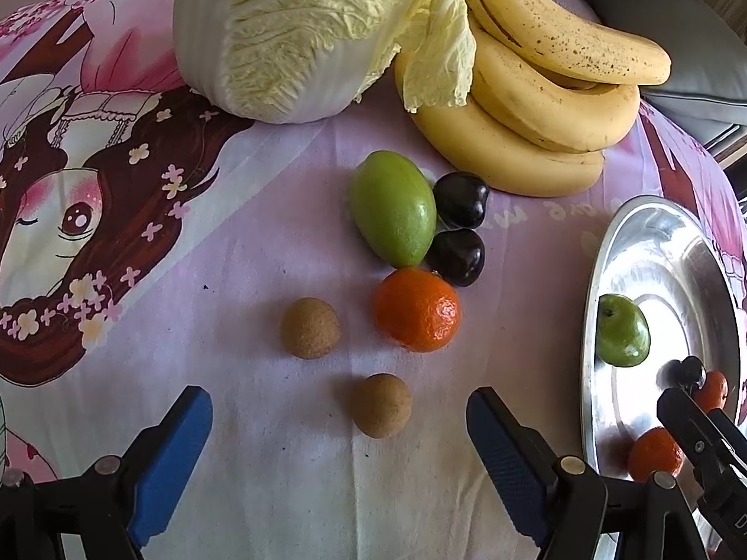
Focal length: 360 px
<question>Which vertical line of a 3x3 composition grid lies closer to the cloth at [231, 508]: left or right?</question>
<answer>left</answer>
<question>Ranking the objects by how close they appear to the image's bottom edge, closest first, does the green fruit at [394, 207] rank above the tangerine at [416, 309]?</question>
<answer>no</answer>
